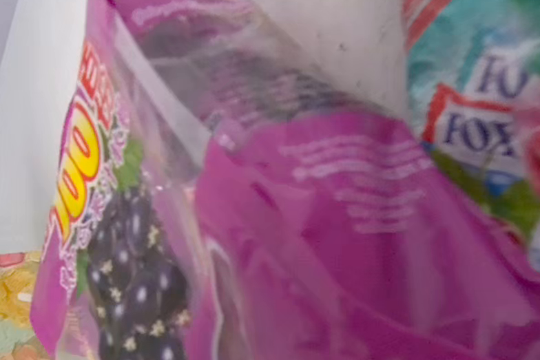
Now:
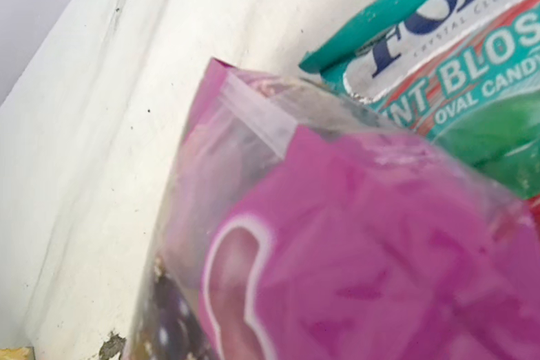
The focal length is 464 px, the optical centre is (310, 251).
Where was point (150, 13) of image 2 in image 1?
out of view
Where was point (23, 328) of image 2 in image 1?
hidden
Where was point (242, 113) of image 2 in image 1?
moved
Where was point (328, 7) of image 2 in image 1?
out of view
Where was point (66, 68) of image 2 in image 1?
out of view
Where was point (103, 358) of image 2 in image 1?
hidden
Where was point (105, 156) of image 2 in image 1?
hidden
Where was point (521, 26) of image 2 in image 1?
out of view
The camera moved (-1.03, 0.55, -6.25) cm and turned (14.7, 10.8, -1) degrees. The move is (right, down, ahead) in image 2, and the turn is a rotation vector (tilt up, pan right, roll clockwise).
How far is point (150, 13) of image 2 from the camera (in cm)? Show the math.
In image 1: out of view, so can't triangulate
Depth ≈ 31.8 cm
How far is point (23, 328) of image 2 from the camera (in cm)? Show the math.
In image 1: hidden, so can't triangulate
Depth ≈ 35.3 cm
